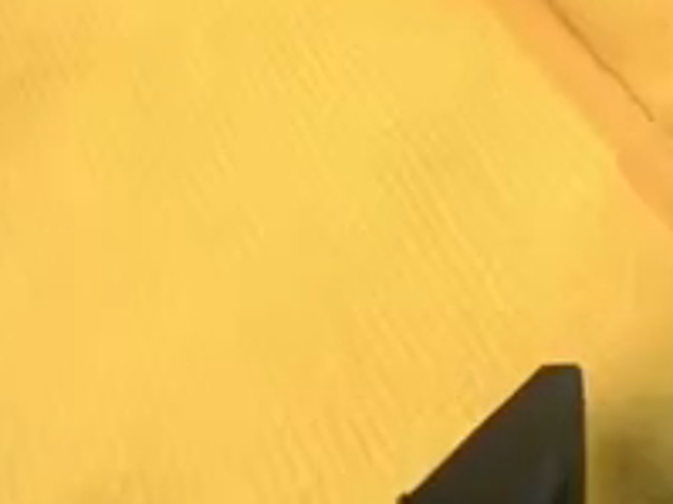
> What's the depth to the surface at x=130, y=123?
~6.6in
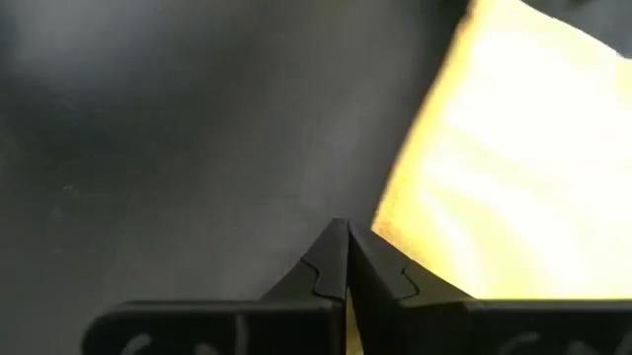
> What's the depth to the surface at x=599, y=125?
~5.5in
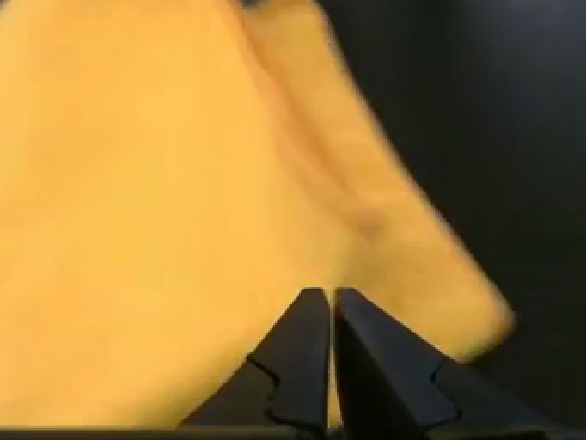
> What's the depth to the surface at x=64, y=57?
~8.9in
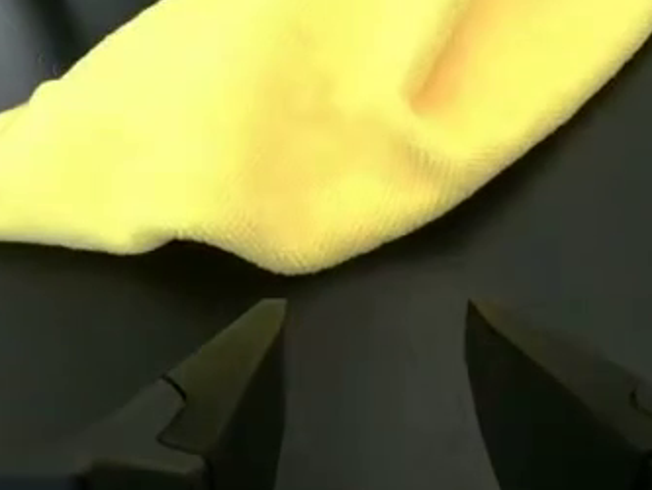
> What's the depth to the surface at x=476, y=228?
~7.8in
